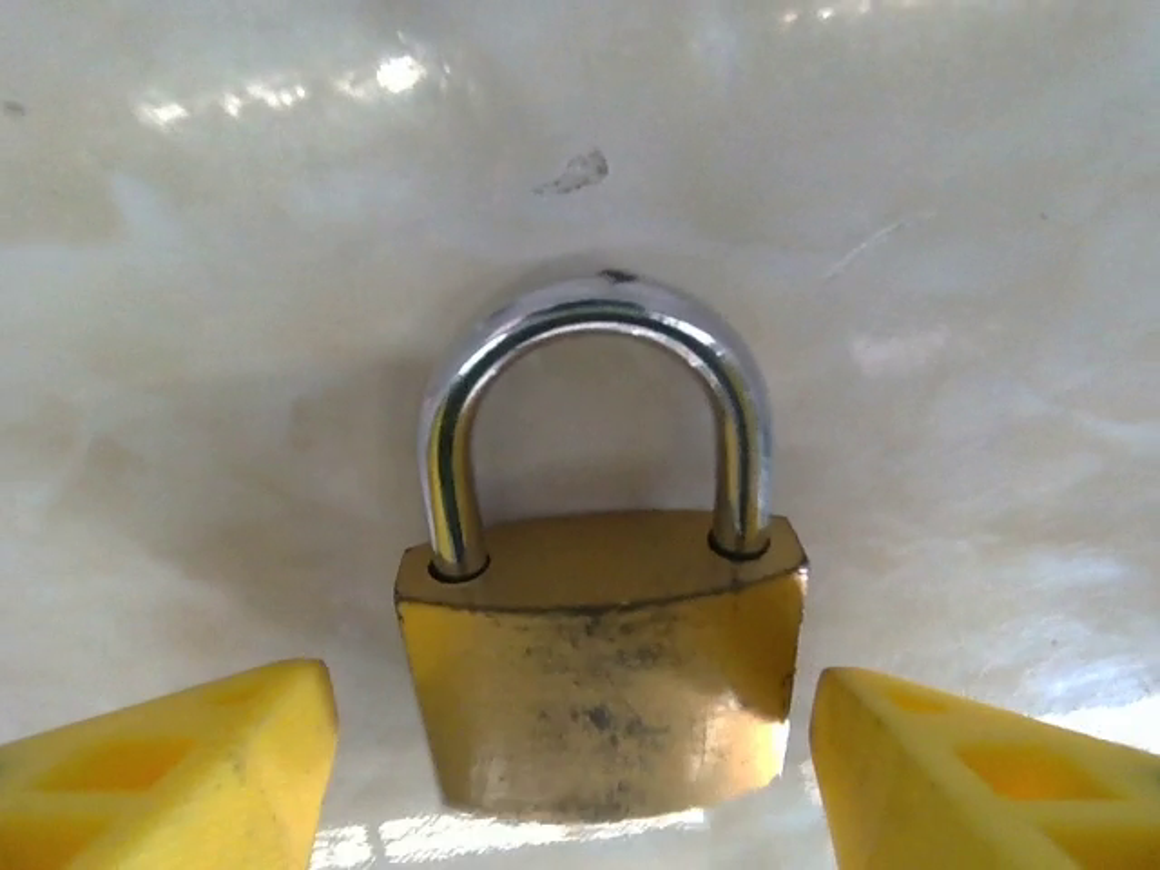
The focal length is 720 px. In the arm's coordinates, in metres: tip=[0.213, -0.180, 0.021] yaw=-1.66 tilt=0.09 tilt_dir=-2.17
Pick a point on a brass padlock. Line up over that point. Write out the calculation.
Brass padlock: pixel (608, 680)
Where the gripper would land: (574, 701)
Error right in the picture ≈ 0.003 m
Error up in the picture ≈ 0.011 m
Picture right, in the arm's axes = (cos(yaw), sin(yaw)) = (cos(-1.66), sin(-1.66)) = (-0.089, -0.996)
Picture up, in the arm's axes = (-sin(yaw), cos(yaw)) = (0.996, -0.089)
Move = error right × picture right + error up × picture up = 0.003 × (-0.089, -0.996) + 0.011 × (0.996, -0.089) = (0.011, -0.004) m
Goal = tip + move = (0.213, -0.180) + (0.011, -0.004) = (0.224, -0.184) m
Distance to move = √(0.011² + (-0.004)²) = 0.012 m
Already lined up (within 0.02 m)? 0.012 < 0.02, so yes
